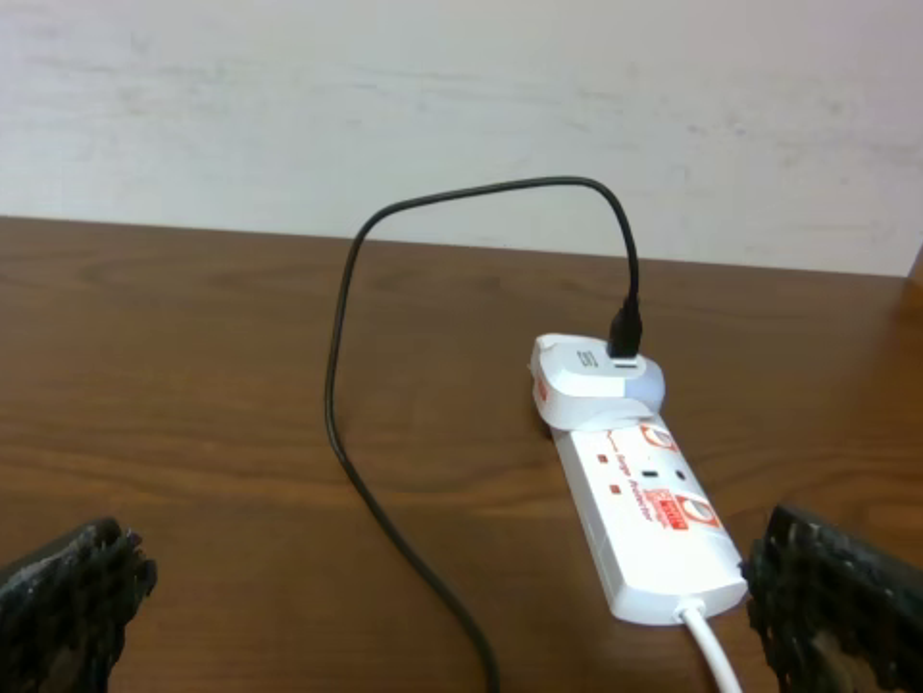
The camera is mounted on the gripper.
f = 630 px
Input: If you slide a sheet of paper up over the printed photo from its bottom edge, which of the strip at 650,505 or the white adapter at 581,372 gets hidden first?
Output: the strip
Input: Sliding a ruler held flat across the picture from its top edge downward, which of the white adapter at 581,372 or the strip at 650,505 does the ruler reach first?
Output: the white adapter
